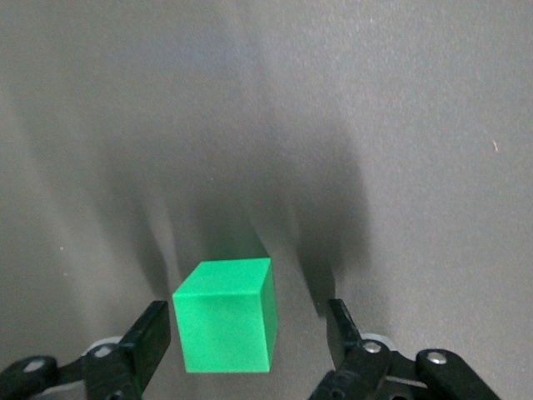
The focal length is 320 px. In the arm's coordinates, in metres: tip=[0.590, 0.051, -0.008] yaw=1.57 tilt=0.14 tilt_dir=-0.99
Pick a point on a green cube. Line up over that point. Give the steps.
Green cube: at (225, 317)
Going straight down, the gripper lands at: (248, 325)
Gap right in the picture ≈ -0.001 m
Gap up in the picture ≈ 0.026 m
Picture right, in the arm's axes = (cos(yaw), sin(yaw)) = (cos(1.57), sin(1.57)) = (0.001, 1.000)
Picture up, in the arm's axes = (-sin(yaw), cos(yaw)) = (-1.000, 0.001)
Move = gap right × picture right + gap up × picture up = -0.001 × (0.001, 1.000) + 0.026 × (-1.000, 0.001) = (-0.026, -0.001) m
New position = tip + move = (0.590, 0.051) + (-0.026, -0.001) = (0.564, 0.050) m
Length of the move = √((-0.026)² + (-0.001)²) = 0.026 m
Already lined up (within 0.02 m)? 0.026 ≥ 0.02, so no
